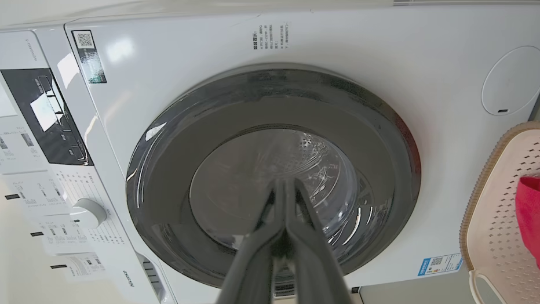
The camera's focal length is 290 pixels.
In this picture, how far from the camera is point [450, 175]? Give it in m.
Estimated at 0.501 meters.
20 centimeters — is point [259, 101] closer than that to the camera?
no
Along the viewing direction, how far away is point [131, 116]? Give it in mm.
413 millimeters or so.
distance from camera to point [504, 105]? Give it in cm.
It's 42.9 centimeters away.
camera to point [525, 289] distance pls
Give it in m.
I'd estimate 0.418 meters.
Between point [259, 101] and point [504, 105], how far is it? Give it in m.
Close to 0.400 meters.
